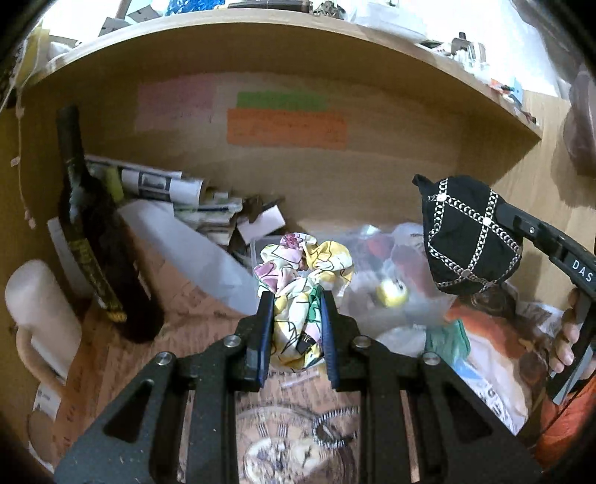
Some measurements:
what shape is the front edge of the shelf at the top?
it looks like a curved arc bowing upward.

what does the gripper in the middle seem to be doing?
holding a colorful patterned scrunchie

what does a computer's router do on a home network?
passes data between devices and the internet

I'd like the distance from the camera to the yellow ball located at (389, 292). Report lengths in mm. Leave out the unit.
309

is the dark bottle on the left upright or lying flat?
upright, leaning a bit

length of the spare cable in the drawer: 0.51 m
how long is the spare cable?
0.51 m

